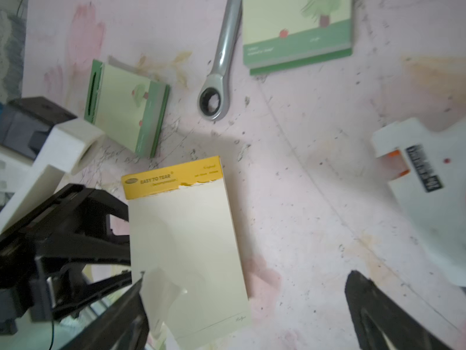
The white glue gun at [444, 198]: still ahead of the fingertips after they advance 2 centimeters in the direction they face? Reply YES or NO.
YES.

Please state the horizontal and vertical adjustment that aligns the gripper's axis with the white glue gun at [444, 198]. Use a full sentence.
Along its own axes, the gripper should go toward the white glue gun at [444, 198] by 12.0 centimeters right and 2.0 centimeters up.

